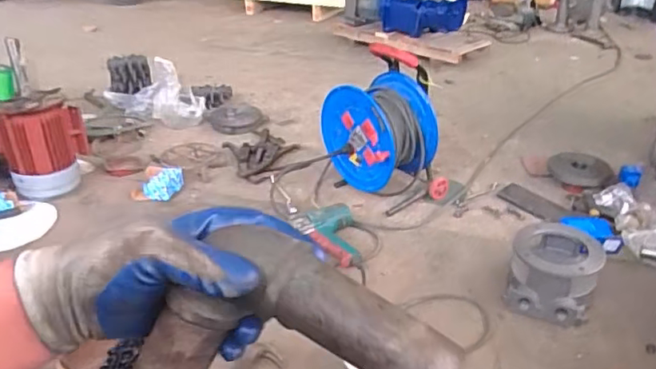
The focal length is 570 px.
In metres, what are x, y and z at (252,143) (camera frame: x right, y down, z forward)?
(-0.257, -0.141, 1.978)

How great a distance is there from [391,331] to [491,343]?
2.860ft

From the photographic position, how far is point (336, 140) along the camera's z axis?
1.62 m

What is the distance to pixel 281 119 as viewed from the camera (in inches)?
86.12

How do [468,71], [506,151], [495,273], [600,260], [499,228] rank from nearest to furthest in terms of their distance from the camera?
[600,260], [495,273], [499,228], [506,151], [468,71]

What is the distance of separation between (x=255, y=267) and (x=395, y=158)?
4.024 ft

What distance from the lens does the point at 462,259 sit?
1378mm

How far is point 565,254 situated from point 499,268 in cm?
15.5

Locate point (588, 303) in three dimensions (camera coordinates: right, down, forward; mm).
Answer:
(580, 266, 1210)

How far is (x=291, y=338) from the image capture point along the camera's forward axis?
116.3 centimetres

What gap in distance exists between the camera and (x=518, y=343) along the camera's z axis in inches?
44.74

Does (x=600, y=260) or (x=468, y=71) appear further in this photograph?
(x=468, y=71)

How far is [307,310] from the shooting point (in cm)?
34.7

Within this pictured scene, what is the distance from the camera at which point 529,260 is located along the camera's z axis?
3.895 ft

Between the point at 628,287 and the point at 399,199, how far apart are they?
64.8 cm

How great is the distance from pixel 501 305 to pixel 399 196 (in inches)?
20.25

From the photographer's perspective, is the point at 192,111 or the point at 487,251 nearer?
the point at 487,251

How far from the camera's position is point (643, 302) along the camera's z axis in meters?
1.20

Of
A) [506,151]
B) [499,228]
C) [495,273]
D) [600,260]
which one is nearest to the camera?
[600,260]

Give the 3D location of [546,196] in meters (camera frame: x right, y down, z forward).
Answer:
(0.663, 0.035, 1.671)

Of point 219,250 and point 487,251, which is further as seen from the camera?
point 487,251

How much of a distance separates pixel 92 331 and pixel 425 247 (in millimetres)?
1147

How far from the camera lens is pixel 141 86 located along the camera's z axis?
2.19m
